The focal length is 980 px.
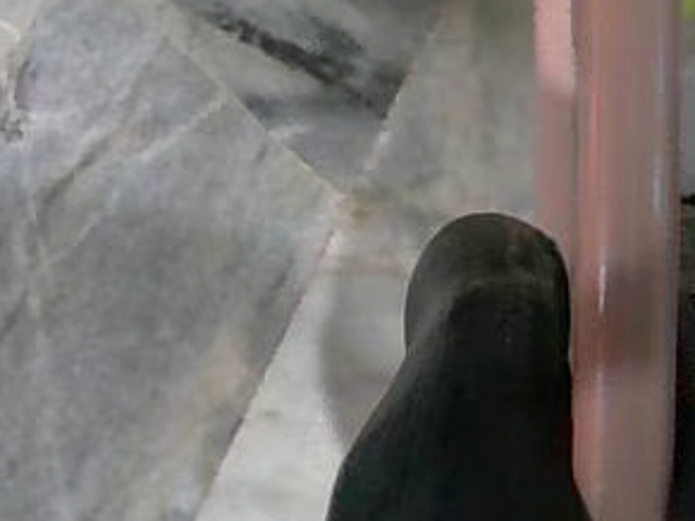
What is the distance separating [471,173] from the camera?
844 mm

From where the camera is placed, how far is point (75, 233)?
817 mm

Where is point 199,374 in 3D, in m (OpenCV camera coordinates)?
(-0.111, 0.087, 0.790)

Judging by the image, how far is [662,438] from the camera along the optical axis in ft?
0.195

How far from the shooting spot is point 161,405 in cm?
78.3

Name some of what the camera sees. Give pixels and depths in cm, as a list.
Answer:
- pink bar (629, 115): 6.0 cm

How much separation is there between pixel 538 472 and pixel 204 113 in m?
0.807

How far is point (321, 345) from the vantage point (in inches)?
31.40

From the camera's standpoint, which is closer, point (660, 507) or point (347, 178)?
point (660, 507)

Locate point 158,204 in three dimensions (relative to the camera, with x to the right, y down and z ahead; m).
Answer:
(-0.150, -0.046, 0.824)

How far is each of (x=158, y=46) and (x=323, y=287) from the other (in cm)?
25.4

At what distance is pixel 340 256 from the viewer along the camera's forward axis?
2.681ft

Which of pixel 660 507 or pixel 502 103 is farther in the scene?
pixel 502 103

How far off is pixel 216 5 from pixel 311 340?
30.8 cm

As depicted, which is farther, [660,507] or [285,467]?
[285,467]

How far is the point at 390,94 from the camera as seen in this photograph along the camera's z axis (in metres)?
0.857

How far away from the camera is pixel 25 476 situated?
30.37 inches

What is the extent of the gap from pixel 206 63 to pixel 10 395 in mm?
308
